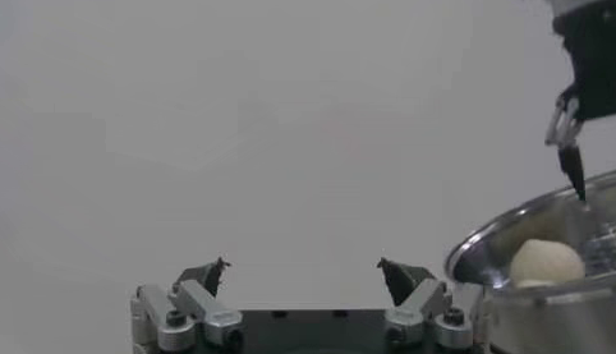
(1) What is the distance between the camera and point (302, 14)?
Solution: 0.711 m
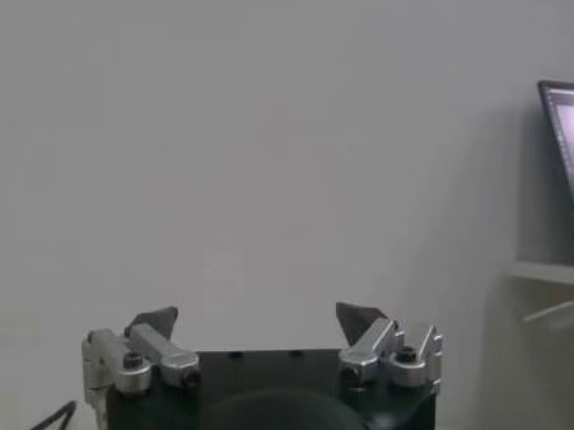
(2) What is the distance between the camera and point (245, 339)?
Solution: 0.546 m
